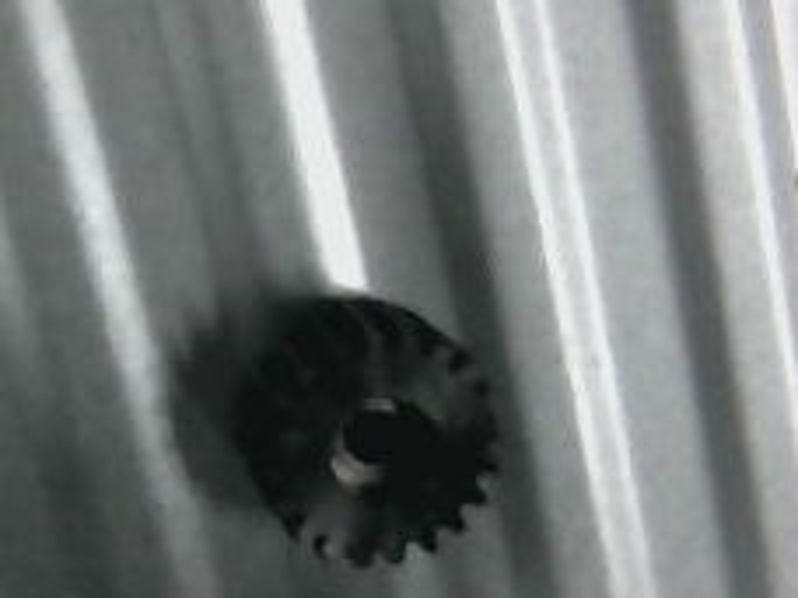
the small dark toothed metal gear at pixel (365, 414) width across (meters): 0.023
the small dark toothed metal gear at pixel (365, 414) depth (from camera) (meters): 0.144
